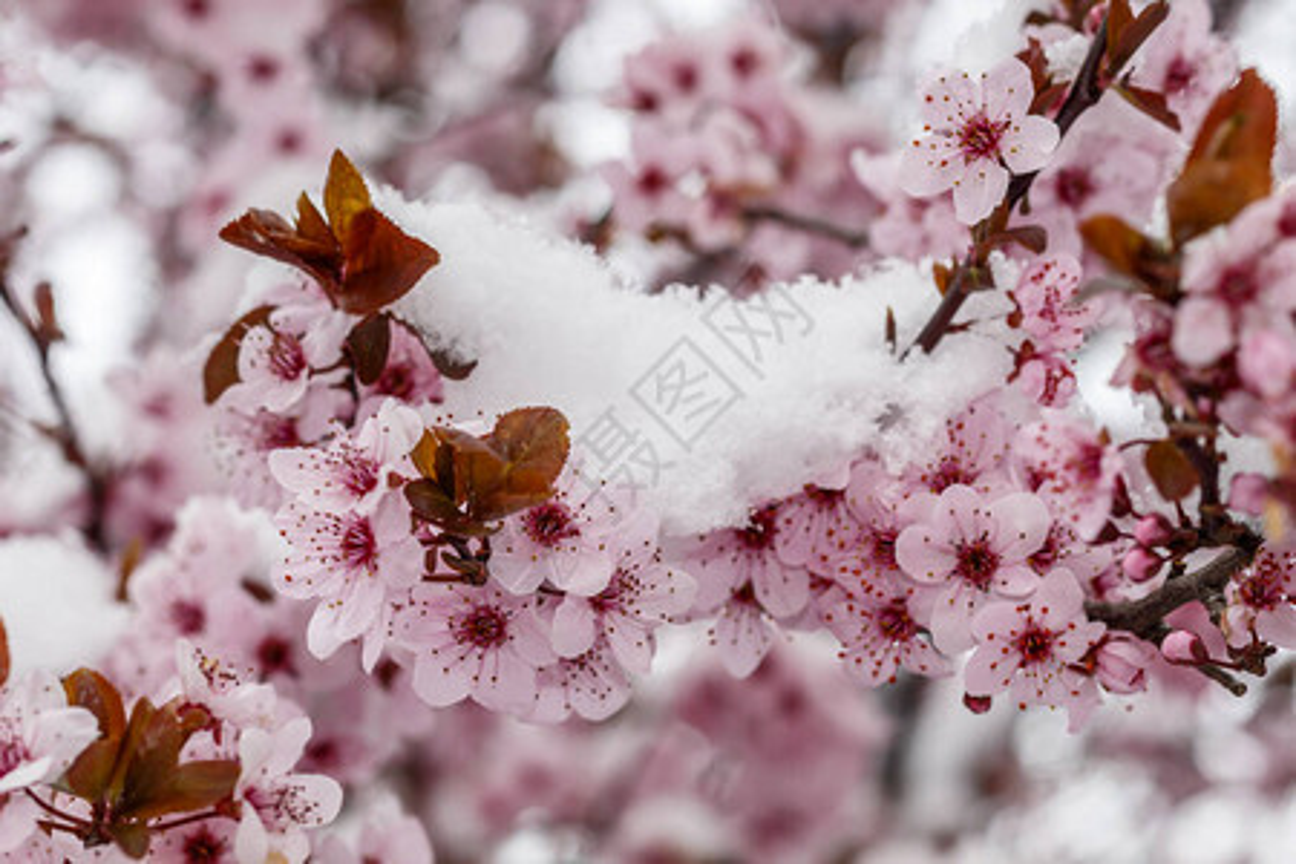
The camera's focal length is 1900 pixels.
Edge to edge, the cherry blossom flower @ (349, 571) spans 0.8 in.
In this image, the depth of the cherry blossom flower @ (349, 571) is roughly 10.4 in.
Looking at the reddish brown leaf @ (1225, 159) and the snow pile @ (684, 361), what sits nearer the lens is the reddish brown leaf.
